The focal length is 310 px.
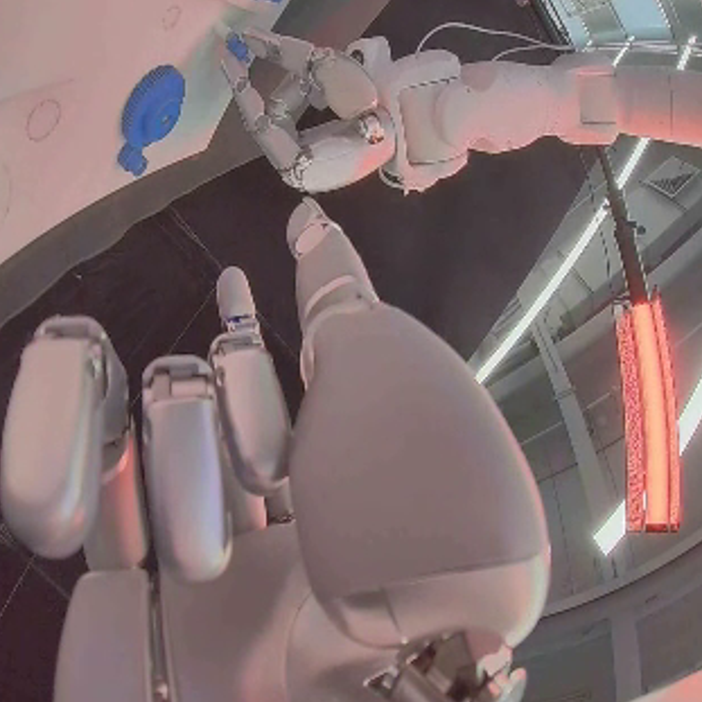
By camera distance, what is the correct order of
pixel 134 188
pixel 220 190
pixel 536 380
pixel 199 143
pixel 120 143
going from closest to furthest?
pixel 120 143 → pixel 134 188 → pixel 199 143 → pixel 220 190 → pixel 536 380

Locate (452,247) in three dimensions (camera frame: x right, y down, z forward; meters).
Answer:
(0.371, -0.296, 1.056)

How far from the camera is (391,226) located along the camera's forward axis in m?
0.993

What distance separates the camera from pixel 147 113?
0.171m

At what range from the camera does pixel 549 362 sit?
6.829ft

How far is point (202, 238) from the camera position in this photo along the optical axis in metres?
0.828

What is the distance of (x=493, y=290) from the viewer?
1.144 meters

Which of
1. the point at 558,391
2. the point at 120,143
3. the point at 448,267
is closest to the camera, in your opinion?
the point at 120,143

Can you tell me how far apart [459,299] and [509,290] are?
8.85 inches

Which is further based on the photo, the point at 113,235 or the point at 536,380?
the point at 536,380

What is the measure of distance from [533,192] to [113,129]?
4.152 ft

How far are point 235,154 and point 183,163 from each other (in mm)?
195

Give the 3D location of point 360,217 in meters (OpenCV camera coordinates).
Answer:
(0.033, -0.350, 0.971)

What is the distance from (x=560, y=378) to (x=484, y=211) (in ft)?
4.883

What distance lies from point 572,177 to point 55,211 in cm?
148.2

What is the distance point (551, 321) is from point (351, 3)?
9.373 ft

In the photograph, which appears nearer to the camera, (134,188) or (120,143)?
(120,143)

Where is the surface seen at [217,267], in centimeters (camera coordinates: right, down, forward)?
(-40.6, -20.5, 86.4)

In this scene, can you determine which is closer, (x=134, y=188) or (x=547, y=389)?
(x=134, y=188)

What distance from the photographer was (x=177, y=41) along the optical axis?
15.9cm

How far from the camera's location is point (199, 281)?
2.784 ft

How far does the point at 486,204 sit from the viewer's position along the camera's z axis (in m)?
1.005

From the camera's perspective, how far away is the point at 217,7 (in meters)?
0.165
